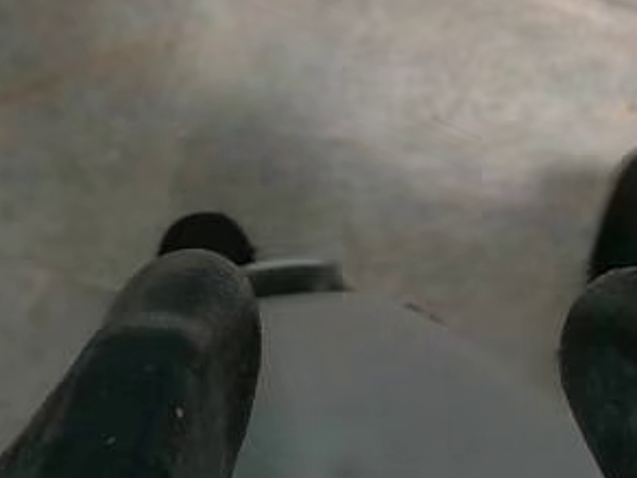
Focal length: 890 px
Query: Kindly provide the distance between the spot at x=574, y=260 and the spot at x=583, y=22.
[A] 30.0cm
[B] 17.8cm
Result: B
Query: Which one is farther, camera-wise: the spot at x=354, y=169 or the spot at x=225, y=300?
[A] the spot at x=225, y=300
[B] the spot at x=354, y=169
Result: B
Query: dist the spot at x=354, y=169 to the spot at x=295, y=20?
[A] 11.3cm
[B] 5.7cm
[C] 22.3cm
Result: A
Query: In this picture, how far from the camera is the spot at x=574, y=260?
[A] 65.8cm
[B] 133.2cm
Result: A
